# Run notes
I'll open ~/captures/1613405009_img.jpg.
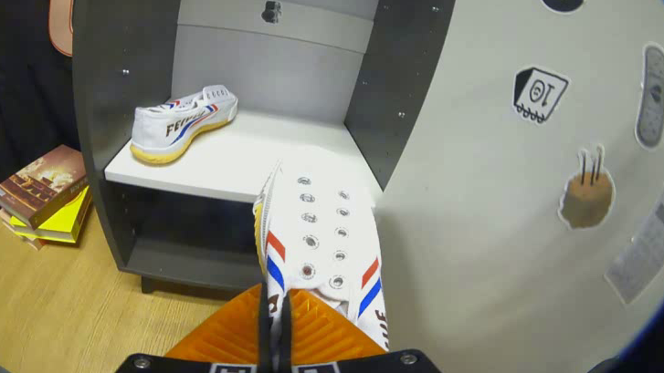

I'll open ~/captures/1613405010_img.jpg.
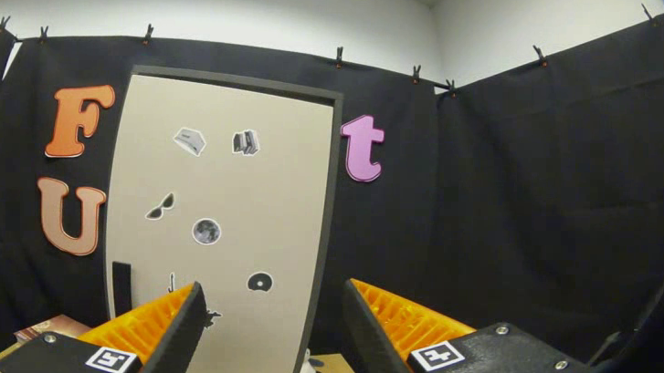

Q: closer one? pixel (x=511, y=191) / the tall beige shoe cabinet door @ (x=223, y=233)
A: The tall beige shoe cabinet door @ (x=223, y=233)
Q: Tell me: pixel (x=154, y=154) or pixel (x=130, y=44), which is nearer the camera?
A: Pixel (x=154, y=154)
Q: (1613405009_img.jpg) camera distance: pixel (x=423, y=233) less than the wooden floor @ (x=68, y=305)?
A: Yes
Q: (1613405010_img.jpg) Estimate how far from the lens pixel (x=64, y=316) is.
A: 64.7 centimeters
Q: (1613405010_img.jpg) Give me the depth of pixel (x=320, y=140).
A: 41.2 centimeters
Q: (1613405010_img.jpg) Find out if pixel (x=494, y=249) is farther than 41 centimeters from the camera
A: Yes
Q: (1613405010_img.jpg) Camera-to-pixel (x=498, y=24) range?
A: 118.9 centimeters
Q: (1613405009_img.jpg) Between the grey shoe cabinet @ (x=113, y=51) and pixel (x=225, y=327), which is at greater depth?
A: The grey shoe cabinet @ (x=113, y=51)
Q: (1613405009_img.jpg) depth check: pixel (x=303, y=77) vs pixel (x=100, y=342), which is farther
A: Pixel (x=303, y=77)
